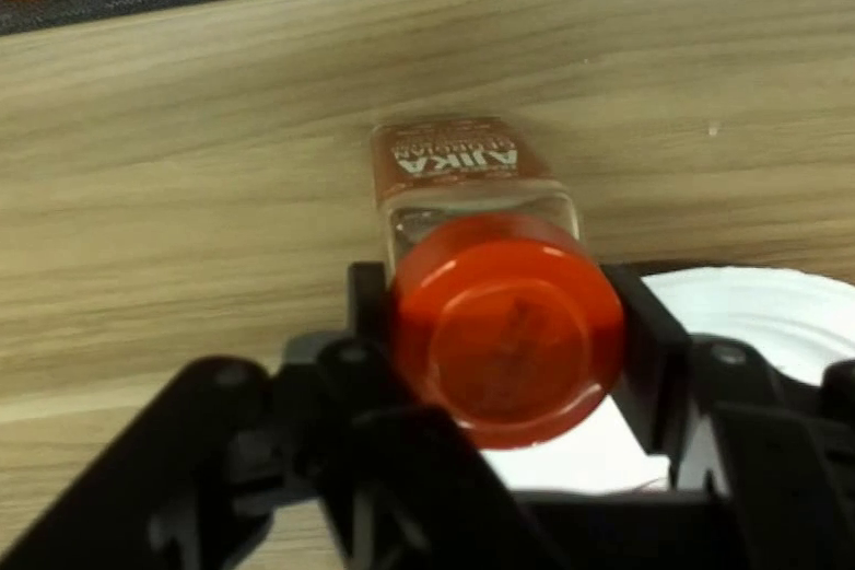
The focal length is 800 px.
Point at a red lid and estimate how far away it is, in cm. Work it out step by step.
Pixel: (505, 304)
Endpoints: (426, 236), (583, 417)
Span in the image = sqrt((583 - 426)^2 + (417 - 236)^2) = 240 px
Actual span: about 4.4 cm
Depth = focal length * actual span / span in the image = 800 * 4.4 / 240 = 14.7 cm
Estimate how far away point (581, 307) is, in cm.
14.2
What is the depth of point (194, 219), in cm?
25.7
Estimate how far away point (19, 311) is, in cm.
26.9
